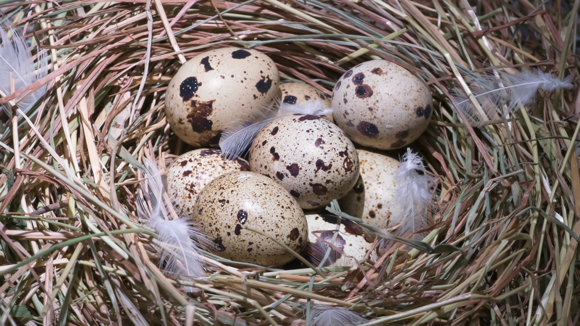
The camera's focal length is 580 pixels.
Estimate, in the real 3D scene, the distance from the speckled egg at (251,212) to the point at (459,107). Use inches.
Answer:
Around 2.9 inches.
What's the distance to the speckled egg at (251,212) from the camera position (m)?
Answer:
Its depth is about 0.158 meters.
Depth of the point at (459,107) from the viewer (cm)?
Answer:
It's roughly 18.2 centimeters from the lens.
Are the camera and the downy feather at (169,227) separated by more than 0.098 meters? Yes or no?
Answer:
yes
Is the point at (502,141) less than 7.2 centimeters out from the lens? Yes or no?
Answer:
no
